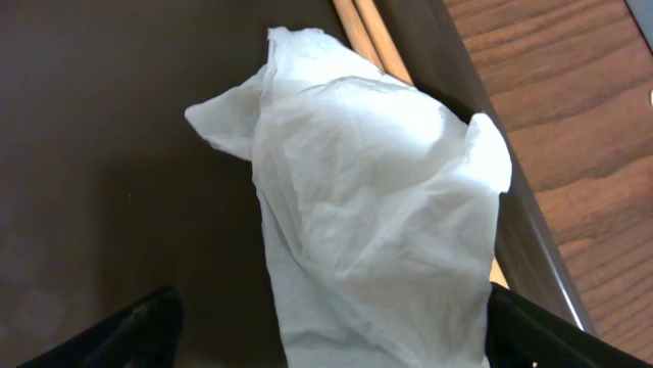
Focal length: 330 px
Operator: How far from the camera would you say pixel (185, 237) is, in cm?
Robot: 10.5cm
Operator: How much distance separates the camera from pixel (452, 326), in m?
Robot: 0.086m
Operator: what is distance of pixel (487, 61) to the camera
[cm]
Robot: 12.5cm
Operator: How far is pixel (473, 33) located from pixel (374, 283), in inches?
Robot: 4.0in
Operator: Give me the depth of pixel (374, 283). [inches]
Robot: 3.4in
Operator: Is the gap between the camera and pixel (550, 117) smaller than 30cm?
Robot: Yes
